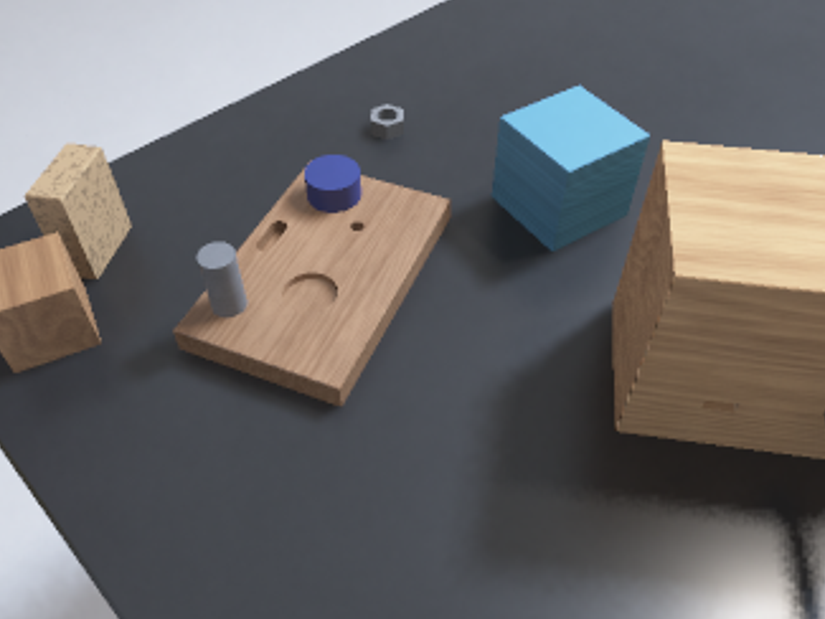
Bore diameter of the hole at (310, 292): 2.6 cm
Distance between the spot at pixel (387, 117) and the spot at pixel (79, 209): 19.2 cm
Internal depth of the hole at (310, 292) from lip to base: 0.4 cm
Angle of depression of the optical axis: 49 degrees
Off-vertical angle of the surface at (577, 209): 0 degrees
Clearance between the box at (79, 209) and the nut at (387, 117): 15.0 cm
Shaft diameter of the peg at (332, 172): 2.9 cm
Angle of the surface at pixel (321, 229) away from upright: 90 degrees
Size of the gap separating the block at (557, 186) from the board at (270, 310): 2.9 cm
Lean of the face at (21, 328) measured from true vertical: 0 degrees
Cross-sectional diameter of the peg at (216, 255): 1.6 cm
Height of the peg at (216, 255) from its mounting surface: 3.2 cm
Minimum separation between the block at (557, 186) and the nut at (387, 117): 7.6 cm
